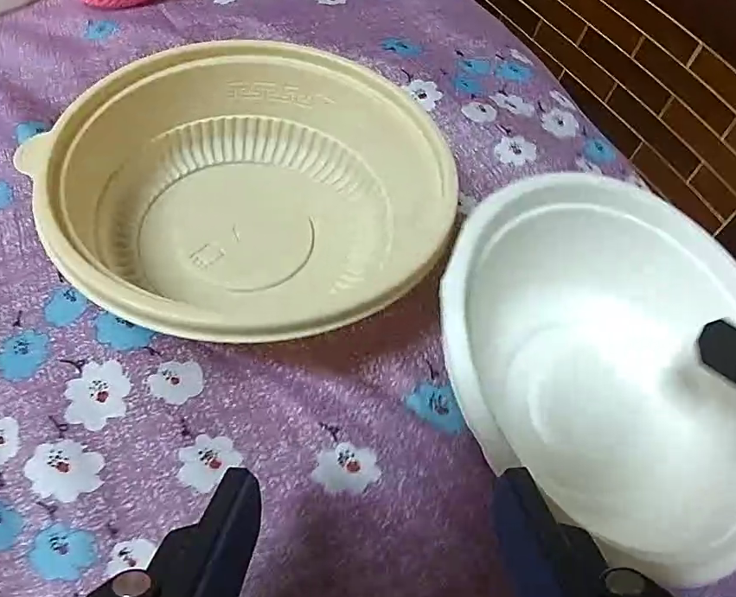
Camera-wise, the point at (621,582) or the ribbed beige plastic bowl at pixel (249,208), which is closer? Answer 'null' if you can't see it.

The point at (621,582) is in front.

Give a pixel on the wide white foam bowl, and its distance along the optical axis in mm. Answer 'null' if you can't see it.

(602,381), 195 millimeters

